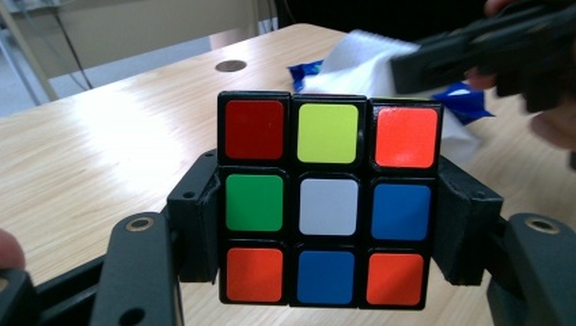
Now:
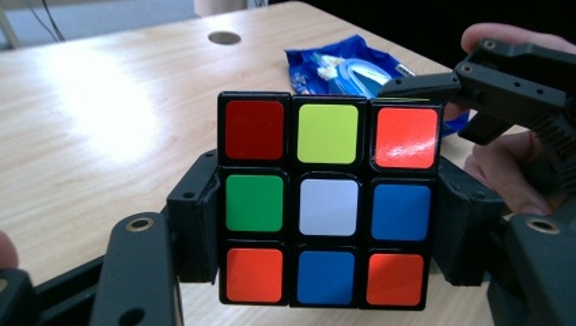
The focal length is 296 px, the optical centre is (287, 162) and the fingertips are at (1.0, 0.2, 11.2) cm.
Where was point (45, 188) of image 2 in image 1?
[64, 221]
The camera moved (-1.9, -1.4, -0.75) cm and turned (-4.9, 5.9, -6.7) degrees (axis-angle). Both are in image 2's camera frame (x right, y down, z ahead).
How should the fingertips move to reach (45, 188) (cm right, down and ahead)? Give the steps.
In image 1: (64, 221)
Lens distortion: small
With the camera's turn undone = (64, 221) rotated by (4.9, -5.9, 6.7) degrees = (10, 169)
Disparity in x = 10 − 45 = -35 px
Pixels from centre = 10 − 287 = -277 px
Depth = (focal length × move right − pixels from centre × move ahead) / disparity = (296 × (-1.9) − (-277) × (-0.75)) / (-35) = (-562.4 − 207.75) / (-35) = -770.15 / (-35) = 22.0 cm
Right of the camera ≈ -18.2 cm
Down from the camera ≈ 1.9 cm
Offset = (right, down, depth) − fingertips = (-18.2, 1.9, 22.0) − (1.0, 0.2, 11.2) = (-19.2, 1.7, 10.8) cm
Between the fingers? no
